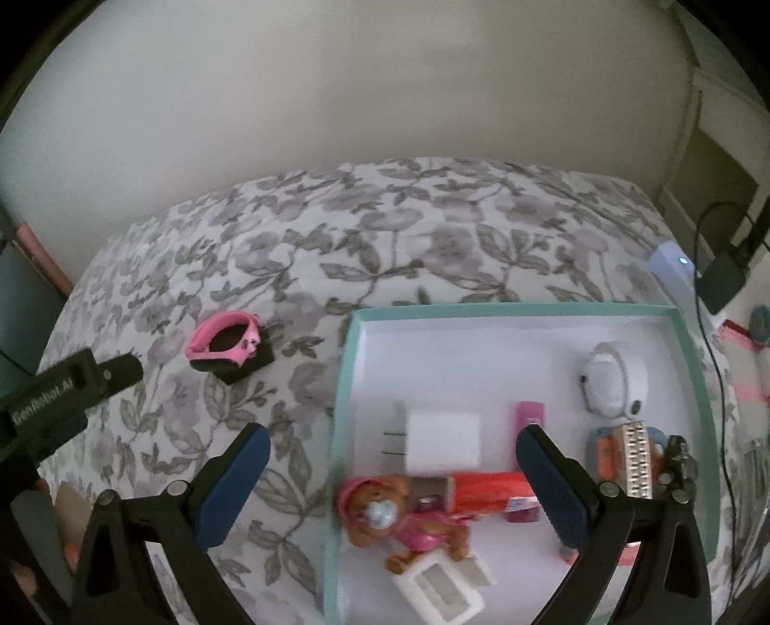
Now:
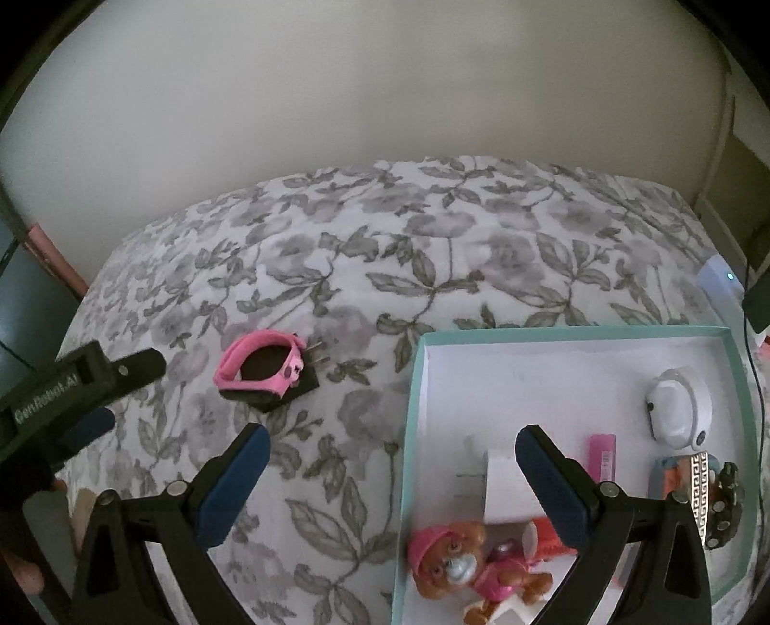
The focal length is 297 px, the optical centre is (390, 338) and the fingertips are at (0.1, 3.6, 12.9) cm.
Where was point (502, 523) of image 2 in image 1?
[423, 477]
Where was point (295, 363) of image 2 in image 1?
[251, 337]
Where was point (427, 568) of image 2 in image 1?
[353, 514]
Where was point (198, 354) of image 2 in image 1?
[175, 338]
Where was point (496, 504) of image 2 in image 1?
[417, 459]
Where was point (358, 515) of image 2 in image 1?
[303, 472]
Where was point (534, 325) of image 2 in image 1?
[467, 305]
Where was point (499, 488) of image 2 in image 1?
[421, 446]
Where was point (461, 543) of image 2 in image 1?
[383, 492]
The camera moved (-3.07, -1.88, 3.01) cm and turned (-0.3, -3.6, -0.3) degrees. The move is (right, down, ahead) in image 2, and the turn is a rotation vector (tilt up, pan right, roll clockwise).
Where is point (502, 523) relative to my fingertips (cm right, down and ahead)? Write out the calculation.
Same point in image 1: (423, 477)
Lens distortion: too large to triangulate
Estimated depth ≈ 12.9 cm
Right of the camera ≈ 6.1 cm
Down from the camera ≈ 10.0 cm
Offset = (right, down, depth) − fingertips = (6.1, 10.0, 12.9) − (0.1, 3.6, 12.9) = (6.0, 6.4, 0.0) cm
Would the fingertips close on that exact spot? no
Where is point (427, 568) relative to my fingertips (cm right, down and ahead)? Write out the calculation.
Same point in image 1: (353, 514)
Lens distortion: too large to triangulate
Estimated depth ≈ 11.6 cm
Right of the camera ≈ 1.9 cm
Down from the camera ≈ 11.6 cm
Offset = (right, down, depth) − fingertips = (1.9, 11.6, 11.6) − (0.1, 3.6, 12.9) = (1.8, 8.0, -1.3) cm
Would the fingertips close on that exact spot? no
